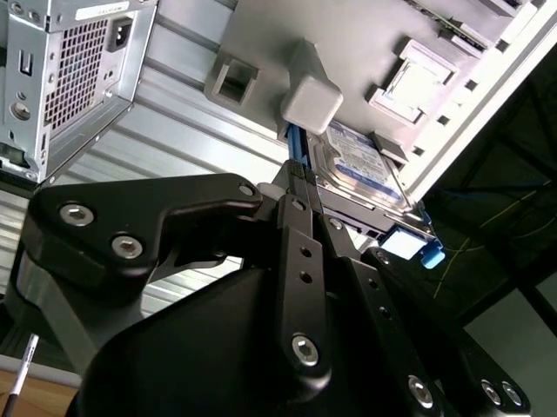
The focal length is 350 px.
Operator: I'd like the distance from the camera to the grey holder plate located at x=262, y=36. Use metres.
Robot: about 0.306 metres
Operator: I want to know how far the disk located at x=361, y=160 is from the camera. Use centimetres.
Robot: about 28.8 centimetres
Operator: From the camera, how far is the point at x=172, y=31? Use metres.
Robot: about 0.308 metres
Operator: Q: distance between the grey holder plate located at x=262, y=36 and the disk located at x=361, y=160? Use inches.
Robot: about 5.6 inches
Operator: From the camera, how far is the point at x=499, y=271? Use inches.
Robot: about 62.8 inches
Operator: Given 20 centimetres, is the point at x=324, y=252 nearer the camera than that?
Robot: yes
